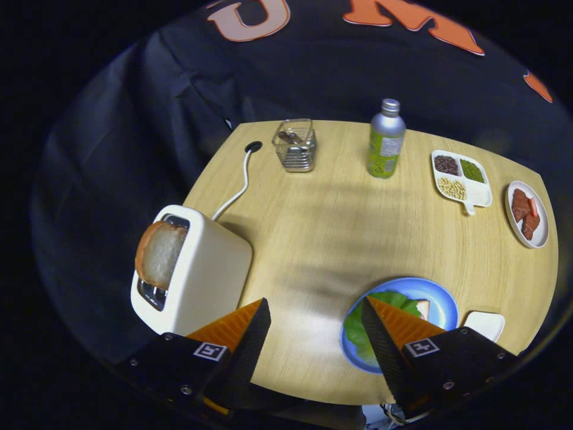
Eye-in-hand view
- the toaster at (208, 278)-to-tabletop at (333, 227) depth gap: 0.11 m.
- the bread at (422, 308) camera distance: 0.22 m.
- the blue plate at (445, 304) camera depth: 0.21 m.
